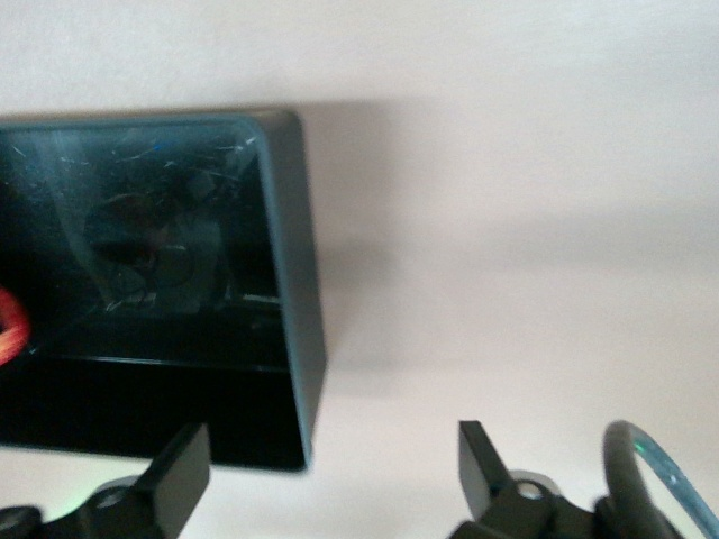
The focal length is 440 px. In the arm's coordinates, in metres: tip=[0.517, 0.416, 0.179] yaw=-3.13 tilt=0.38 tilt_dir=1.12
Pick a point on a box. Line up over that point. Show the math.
Box: pixel (158, 264)
Spot straight below the gripper: (388, 243)
Gap right in the picture ≈ -0.183 m
Gap up in the picture ≈ -0.020 m
Picture right, in the arm's axes = (cos(yaw), sin(yaw)) = (cos(-3.13), sin(-3.13)) = (-1.000, -0.012)
Picture up, in the arm's axes = (-sin(yaw), cos(yaw)) = (0.012, -1.000)
Move = gap right · picture right + gap up · picture up = -0.183 · (-1.000, -0.012) + (-0.020) · (0.012, -1.000) = (0.183, 0.022) m
Target = tip + move = (0.517, 0.416) + (0.183, 0.022) = (0.700, 0.438) m
Length of the move = √(0.183² + 0.022²) = 0.184 m
Already lined up (within 0.02 m)? 0.184 ≥ 0.02, so no
